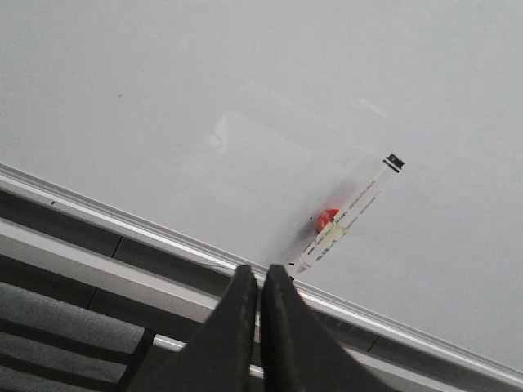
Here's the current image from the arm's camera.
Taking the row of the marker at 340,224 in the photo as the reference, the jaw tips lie below it.
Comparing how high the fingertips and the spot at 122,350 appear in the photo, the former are higher.
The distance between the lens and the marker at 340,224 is 32.2 centimetres.
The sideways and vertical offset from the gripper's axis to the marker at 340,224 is 6.6 centimetres to the right and 7.4 centimetres down.
